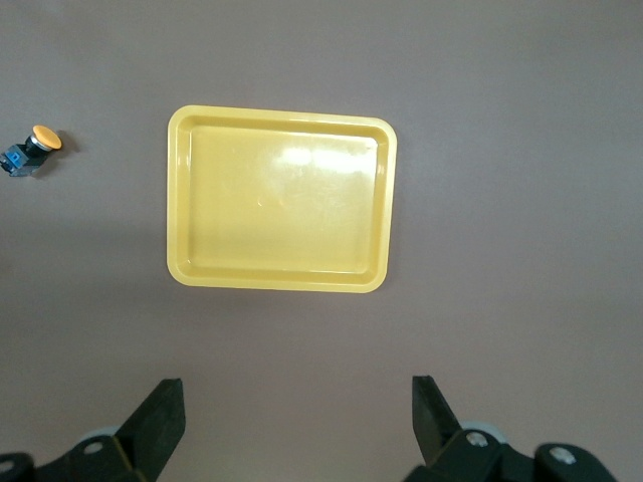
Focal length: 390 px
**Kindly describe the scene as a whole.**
A shallow, rectangular yellow tray with rounded corners rests on a plain grey surface and reflects light near its upper right. At the left edge lies a small black and blue object with an orange round cap. Two dark gripper fingers extend into view from the lower left and lower right corners.

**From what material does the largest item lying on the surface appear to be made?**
Glossy plastic

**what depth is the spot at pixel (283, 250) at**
614 millimetres

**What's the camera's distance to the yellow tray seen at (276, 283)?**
593 millimetres

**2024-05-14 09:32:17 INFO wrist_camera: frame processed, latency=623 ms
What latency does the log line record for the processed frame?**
The recorded latency is 623 ms.

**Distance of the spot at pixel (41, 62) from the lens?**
558 millimetres

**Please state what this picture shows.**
The picture shows an empty yellow tray on a plain grey surface, with a small object topped by an orange disc to its left and dark gripper fingers at the bottom edge.

